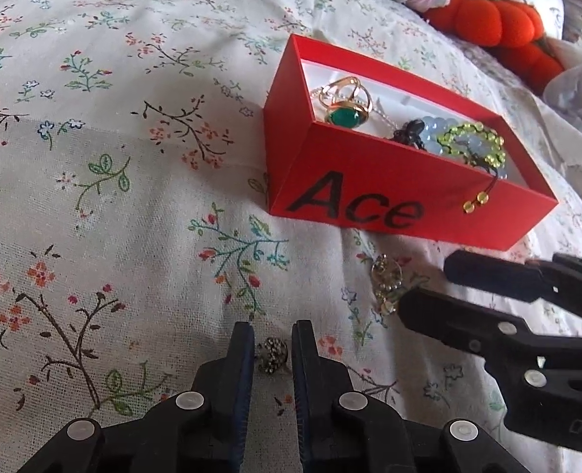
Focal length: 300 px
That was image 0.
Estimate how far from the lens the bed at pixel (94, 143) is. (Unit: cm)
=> 14.7
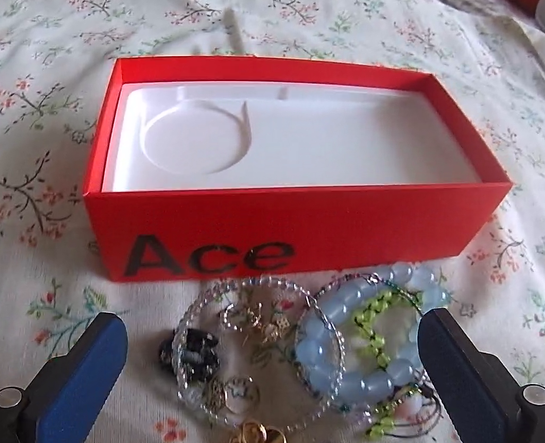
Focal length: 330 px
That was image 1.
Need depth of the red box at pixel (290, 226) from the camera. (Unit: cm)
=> 14.8
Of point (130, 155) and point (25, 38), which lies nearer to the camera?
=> point (130, 155)
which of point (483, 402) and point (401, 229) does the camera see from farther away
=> point (401, 229)
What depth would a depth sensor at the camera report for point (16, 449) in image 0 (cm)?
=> 6.8
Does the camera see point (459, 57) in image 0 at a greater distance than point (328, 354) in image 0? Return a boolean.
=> true
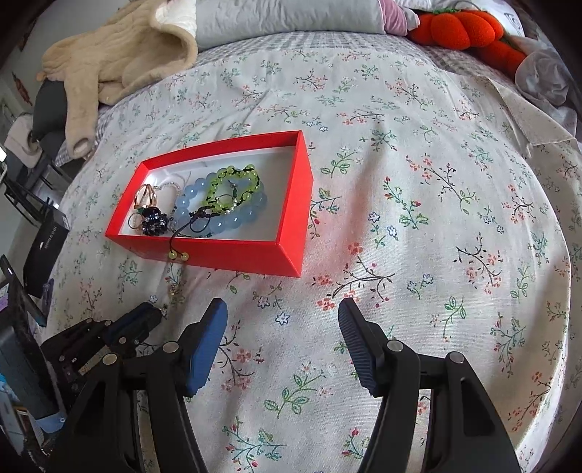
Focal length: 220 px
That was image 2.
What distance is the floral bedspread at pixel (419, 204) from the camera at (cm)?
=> 16.8
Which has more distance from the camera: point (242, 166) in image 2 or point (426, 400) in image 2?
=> point (242, 166) in image 2
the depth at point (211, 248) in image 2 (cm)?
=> 13.6
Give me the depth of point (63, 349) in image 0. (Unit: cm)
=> 9.7
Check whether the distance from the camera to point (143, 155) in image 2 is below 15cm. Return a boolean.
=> false
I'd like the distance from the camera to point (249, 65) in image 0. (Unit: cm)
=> 24.0
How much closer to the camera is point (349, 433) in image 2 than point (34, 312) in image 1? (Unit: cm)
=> 3.9
